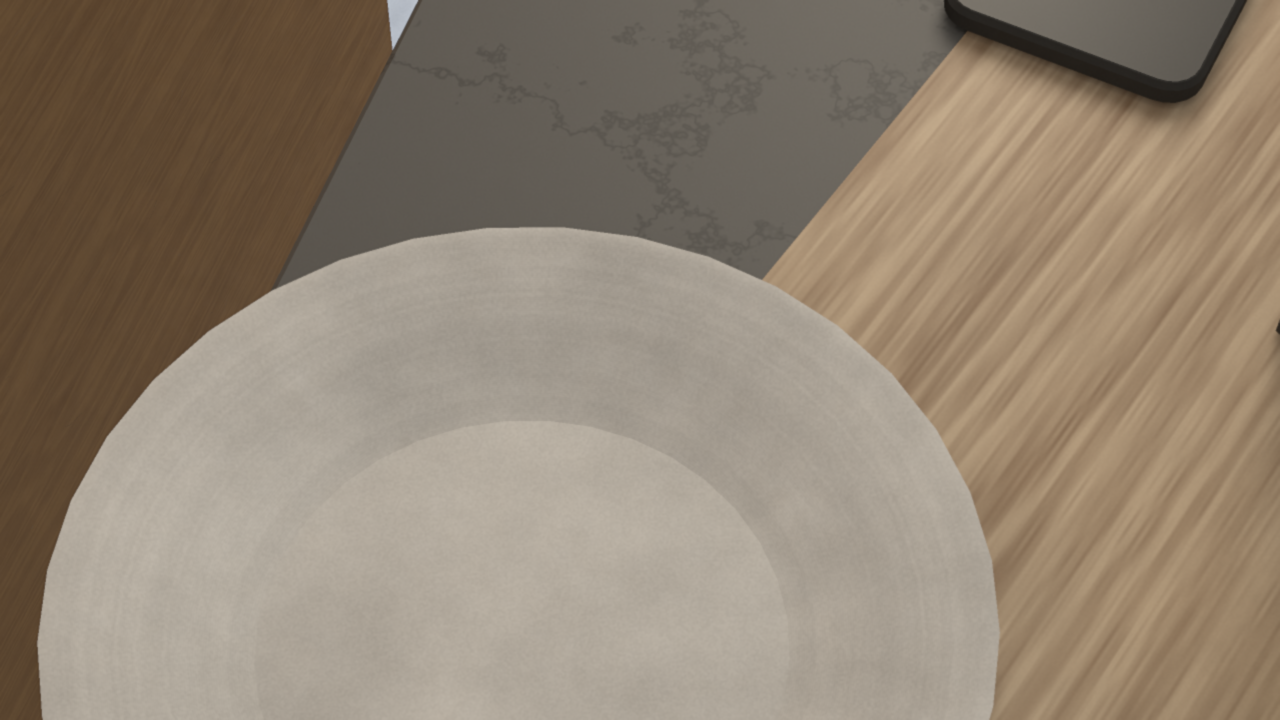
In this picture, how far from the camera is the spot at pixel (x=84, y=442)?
114.8 cm
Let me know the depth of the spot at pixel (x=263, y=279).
132.9 cm
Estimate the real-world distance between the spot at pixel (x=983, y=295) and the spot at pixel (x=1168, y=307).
4.8 cm
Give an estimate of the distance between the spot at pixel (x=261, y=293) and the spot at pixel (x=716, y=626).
75.5 cm
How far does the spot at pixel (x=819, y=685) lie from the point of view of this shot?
60.2 cm
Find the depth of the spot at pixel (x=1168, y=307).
67.6 cm
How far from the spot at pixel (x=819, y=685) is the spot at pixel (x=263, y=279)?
77.3 cm
